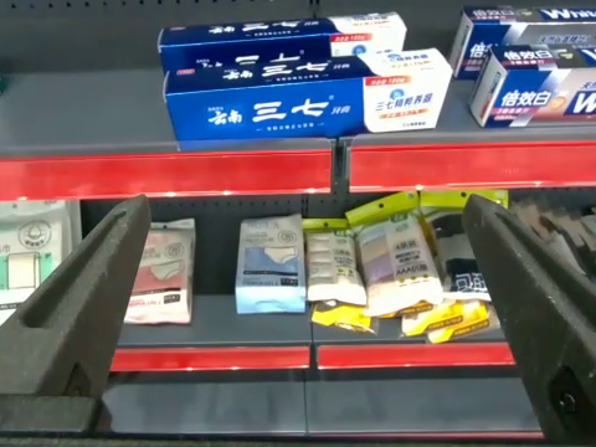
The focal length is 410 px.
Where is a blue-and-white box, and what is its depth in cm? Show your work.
Position in the image: (364, 93)
Opposite edges: (169, 111), (446, 87)
Size in the image = √((446 - 169)² + (111 - 87)²) = 278 px
True size ≈ 21.0 cm
Distance = focal length · true size / size in the image = 410 · 21.0 / 278 = 31.0 cm
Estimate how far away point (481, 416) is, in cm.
86.9
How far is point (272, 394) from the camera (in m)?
0.938
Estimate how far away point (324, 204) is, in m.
0.766
